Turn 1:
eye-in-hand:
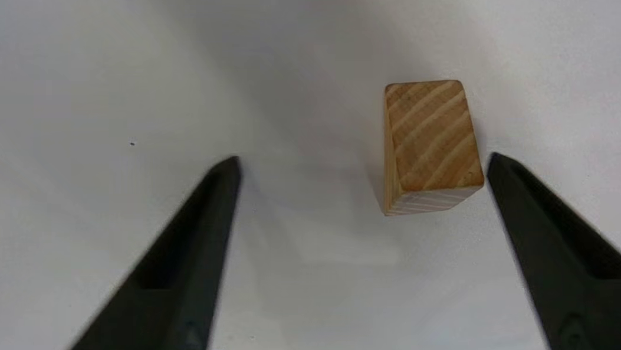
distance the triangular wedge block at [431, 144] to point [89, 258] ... 129 mm
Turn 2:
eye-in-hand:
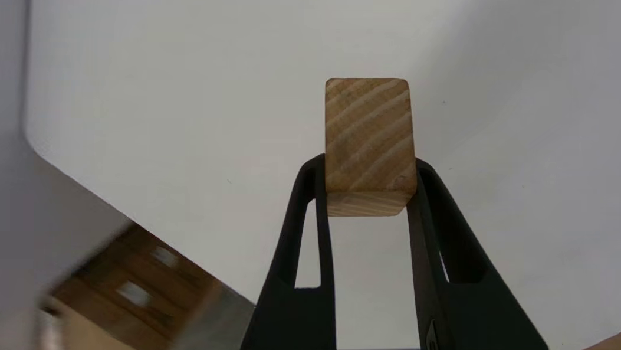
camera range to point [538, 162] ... 268 mm
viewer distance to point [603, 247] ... 278 mm
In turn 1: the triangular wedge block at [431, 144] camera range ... 112 mm
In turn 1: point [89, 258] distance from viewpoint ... 146 mm
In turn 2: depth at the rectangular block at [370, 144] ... 109 mm
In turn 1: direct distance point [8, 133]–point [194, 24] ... 68 mm
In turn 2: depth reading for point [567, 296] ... 309 mm
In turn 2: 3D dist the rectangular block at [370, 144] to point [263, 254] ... 335 mm
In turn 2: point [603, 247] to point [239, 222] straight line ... 334 mm
